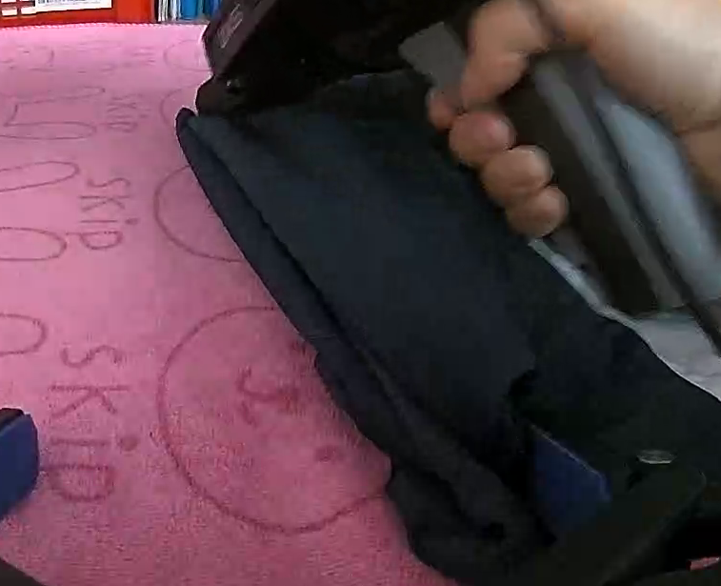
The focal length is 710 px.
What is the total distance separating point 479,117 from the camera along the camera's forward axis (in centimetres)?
17.9

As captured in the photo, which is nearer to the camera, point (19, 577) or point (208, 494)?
point (19, 577)

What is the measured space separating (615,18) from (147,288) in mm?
144

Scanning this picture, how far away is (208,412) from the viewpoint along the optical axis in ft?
0.528

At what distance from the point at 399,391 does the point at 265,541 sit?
4.2 cm

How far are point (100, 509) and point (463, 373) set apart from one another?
7.9 centimetres

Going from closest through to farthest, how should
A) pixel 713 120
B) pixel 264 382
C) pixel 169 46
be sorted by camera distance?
pixel 713 120 → pixel 264 382 → pixel 169 46

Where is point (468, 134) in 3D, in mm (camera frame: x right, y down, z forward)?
(29, -41, 182)

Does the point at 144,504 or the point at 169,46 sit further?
the point at 169,46

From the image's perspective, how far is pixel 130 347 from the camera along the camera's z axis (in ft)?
0.575

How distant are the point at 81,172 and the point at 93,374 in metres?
0.118

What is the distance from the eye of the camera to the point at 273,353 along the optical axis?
0.181 metres

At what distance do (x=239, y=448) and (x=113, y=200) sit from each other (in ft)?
0.403

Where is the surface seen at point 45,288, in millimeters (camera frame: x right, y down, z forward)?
(-90, -1, 190)

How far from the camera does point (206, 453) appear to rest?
0.150 metres

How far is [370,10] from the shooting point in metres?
0.174

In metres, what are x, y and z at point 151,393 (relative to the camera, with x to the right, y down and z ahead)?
(-0.049, 0.024, 0.163)

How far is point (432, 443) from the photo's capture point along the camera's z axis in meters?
0.139

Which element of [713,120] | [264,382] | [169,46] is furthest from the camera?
[169,46]

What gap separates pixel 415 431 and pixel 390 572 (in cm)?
2.9

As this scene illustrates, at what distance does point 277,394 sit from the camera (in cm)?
16.9

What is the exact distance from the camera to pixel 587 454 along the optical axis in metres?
0.112

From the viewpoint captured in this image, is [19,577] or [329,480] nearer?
[19,577]
